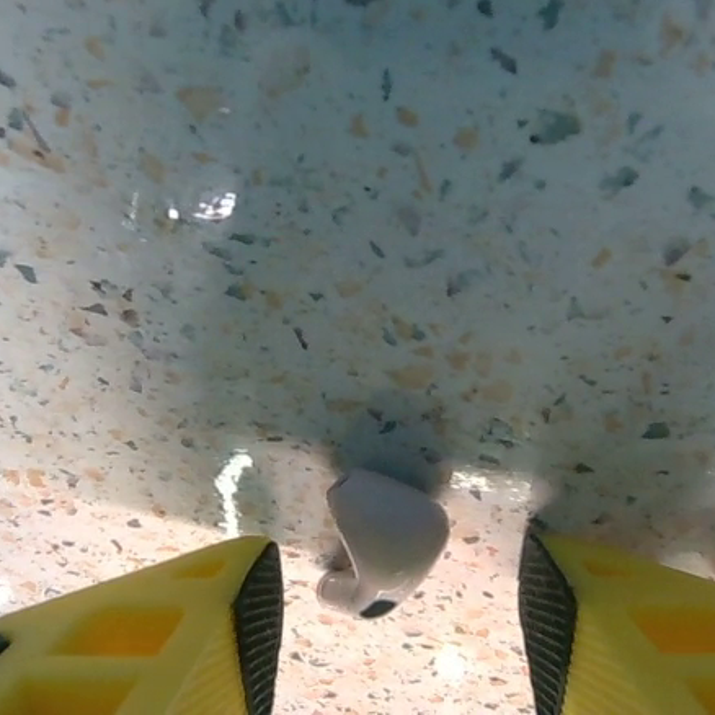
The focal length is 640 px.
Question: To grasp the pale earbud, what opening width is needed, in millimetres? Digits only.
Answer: 13

